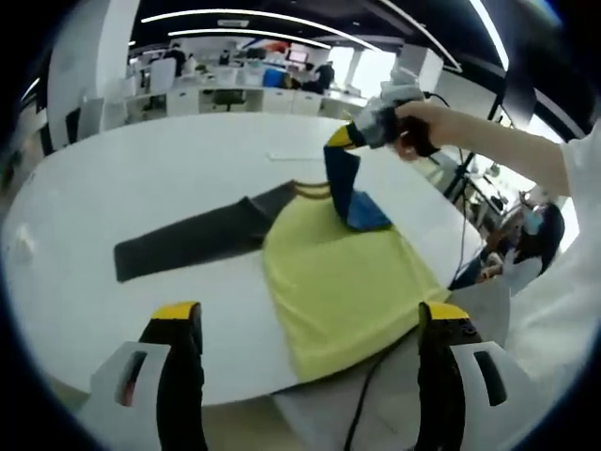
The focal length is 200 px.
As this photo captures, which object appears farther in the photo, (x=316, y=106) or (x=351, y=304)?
(x=316, y=106)

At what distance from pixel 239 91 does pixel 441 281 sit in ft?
11.670

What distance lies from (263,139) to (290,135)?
5.60 inches

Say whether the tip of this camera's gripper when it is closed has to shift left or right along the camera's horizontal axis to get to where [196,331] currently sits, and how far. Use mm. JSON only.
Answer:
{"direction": "left", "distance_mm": 54}

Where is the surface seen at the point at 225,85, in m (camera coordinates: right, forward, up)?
(-0.972, 1.792, 1.574)

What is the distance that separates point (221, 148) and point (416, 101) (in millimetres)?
592

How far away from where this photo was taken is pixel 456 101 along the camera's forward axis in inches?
124.06

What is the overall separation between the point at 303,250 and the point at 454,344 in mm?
323

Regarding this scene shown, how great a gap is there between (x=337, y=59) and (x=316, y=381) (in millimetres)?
7623

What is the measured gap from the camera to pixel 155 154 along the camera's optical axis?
501mm

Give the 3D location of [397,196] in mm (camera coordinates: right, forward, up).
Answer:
(304, 635, 79)

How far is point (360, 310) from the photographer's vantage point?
30.4cm

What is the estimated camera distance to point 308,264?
1.154 ft

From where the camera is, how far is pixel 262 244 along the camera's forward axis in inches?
14.09

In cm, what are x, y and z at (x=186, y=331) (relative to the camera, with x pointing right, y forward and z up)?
(-5.5, 6.6, -5.0)

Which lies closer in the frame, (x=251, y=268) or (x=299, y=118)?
(x=251, y=268)

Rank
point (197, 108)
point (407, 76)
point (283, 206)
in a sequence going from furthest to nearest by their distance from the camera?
point (197, 108) → point (283, 206) → point (407, 76)

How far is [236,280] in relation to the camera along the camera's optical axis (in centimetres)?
29.6

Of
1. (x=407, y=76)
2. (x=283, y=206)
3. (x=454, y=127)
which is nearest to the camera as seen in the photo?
(x=454, y=127)

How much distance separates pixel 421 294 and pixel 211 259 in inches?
16.32

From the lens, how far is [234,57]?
4.822 m

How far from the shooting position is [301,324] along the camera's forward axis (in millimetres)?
266

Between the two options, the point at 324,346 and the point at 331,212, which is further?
the point at 331,212

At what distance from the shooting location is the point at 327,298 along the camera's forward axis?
1.017ft

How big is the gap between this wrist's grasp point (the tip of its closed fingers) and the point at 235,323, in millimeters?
186

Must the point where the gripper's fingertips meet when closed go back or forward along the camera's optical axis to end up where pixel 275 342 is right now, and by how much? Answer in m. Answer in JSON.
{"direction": "forward", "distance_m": 0.115}

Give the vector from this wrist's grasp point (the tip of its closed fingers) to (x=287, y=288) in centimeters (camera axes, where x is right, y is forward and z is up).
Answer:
(-3.1, 18.1, -6.0)
